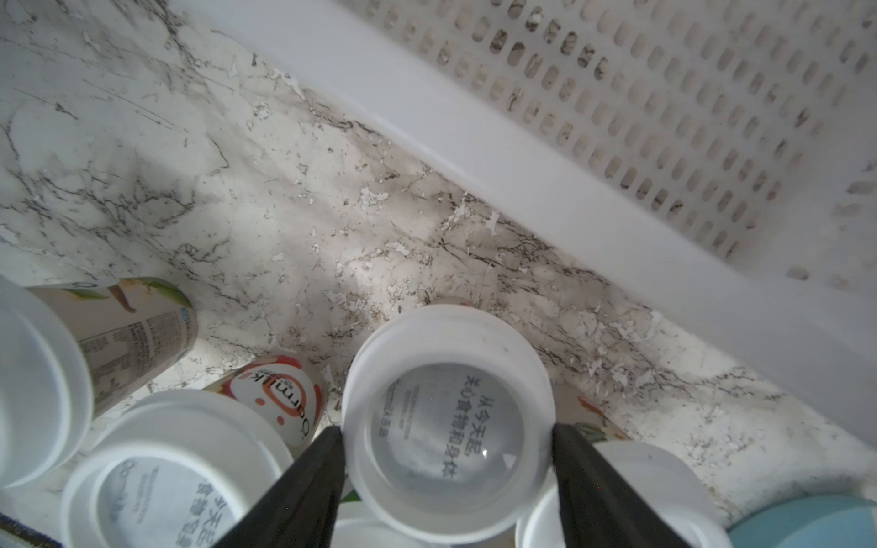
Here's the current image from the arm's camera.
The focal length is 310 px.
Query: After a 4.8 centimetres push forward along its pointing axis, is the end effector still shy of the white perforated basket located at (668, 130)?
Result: Yes.
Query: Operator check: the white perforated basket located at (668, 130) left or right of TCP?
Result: right
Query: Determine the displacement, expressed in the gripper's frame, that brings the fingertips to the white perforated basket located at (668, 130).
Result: 11.0 centimetres right, 7.9 centimetres up, 10.1 centimetres forward.
